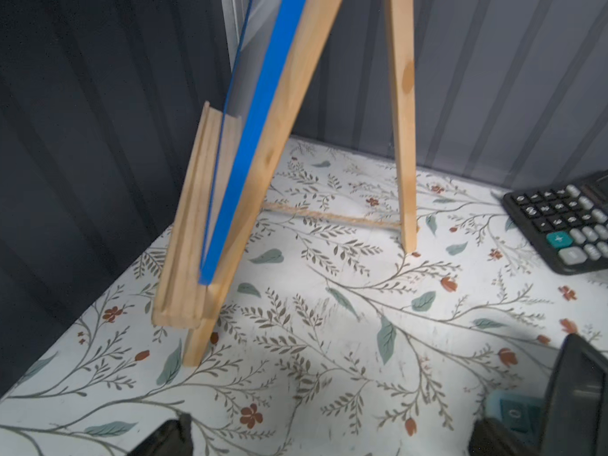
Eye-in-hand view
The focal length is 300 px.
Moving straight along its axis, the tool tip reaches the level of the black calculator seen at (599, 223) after 9.5 inches.
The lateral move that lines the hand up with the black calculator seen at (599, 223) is 11.6 inches right.
